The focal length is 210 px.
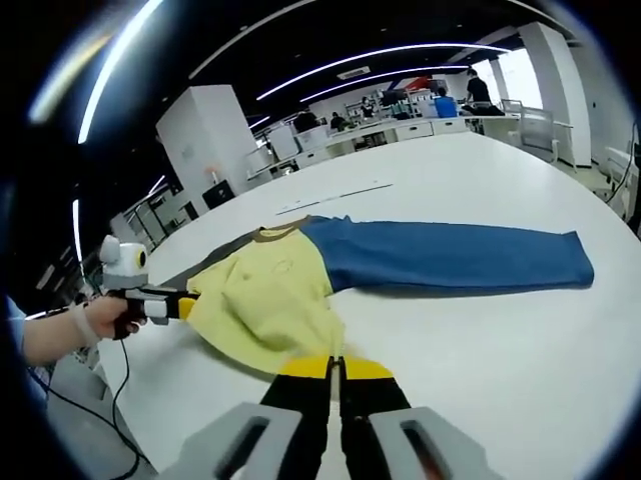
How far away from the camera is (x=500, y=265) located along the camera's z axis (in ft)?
0.51

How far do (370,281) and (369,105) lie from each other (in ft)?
17.90

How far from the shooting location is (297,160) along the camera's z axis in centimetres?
209.4

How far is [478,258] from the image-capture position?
0.18m

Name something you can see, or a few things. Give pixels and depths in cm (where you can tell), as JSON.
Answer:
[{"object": "yellow hem", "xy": [300, 335], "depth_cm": 15.1}, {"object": "round white table", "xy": [481, 379], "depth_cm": 9.4}, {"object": "cable", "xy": [114, 411]}]

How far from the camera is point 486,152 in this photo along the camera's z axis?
0.42m

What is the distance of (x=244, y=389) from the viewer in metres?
0.15

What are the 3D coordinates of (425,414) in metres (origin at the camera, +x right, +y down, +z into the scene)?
(0.031, 0.053, 0.051)

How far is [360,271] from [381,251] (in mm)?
45

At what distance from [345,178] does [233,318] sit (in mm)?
492

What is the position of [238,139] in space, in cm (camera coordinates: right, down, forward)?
(-127.2, -159.8, 237.8)

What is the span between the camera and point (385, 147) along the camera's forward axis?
822 mm

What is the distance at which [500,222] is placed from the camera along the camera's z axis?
201 mm

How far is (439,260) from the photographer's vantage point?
0.20m

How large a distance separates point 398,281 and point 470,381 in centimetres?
11.0

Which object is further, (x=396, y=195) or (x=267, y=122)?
(x=267, y=122)

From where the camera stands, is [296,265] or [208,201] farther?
[208,201]

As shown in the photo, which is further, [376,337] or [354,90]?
[354,90]
